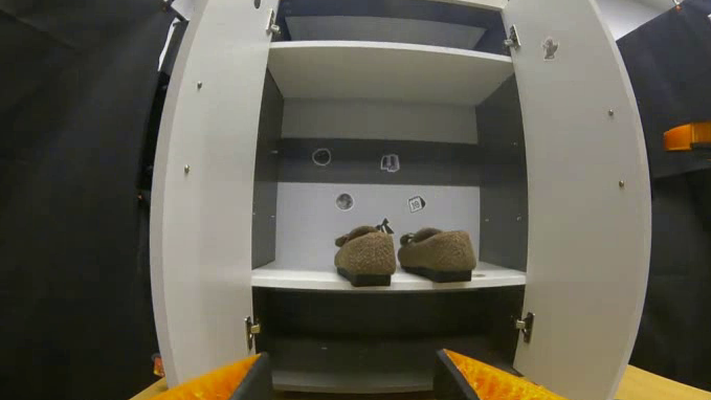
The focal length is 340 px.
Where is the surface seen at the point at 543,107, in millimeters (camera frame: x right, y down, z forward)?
(289, -166, 441)

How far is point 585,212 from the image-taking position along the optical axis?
1.137 ft

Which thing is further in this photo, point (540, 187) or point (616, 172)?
point (540, 187)

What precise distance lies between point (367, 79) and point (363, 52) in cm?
10.6

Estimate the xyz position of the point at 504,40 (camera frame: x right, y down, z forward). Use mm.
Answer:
(288, -360, 542)

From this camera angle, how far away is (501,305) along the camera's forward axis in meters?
0.552

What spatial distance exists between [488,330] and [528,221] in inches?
10.71

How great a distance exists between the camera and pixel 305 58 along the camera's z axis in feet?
1.832

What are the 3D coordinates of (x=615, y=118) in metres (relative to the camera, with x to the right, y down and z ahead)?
(0.296, -0.109, 0.288)

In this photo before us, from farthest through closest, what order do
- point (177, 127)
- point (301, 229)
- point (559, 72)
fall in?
point (301, 229), point (559, 72), point (177, 127)

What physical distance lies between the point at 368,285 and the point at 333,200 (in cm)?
32.8

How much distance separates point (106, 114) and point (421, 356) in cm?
96.4

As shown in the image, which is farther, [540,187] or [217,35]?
[540,187]

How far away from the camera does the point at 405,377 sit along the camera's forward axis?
1.456 ft

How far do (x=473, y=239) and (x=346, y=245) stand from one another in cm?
37.0

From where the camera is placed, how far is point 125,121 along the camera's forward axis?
2.423ft

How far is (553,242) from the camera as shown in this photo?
0.414 metres

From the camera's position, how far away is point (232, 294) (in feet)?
1.299

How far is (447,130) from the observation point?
2.451ft

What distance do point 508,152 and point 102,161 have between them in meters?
0.926

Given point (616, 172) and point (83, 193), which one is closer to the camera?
point (616, 172)

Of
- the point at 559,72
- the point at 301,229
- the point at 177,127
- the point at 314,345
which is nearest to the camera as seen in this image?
the point at 177,127

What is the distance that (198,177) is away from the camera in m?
0.306
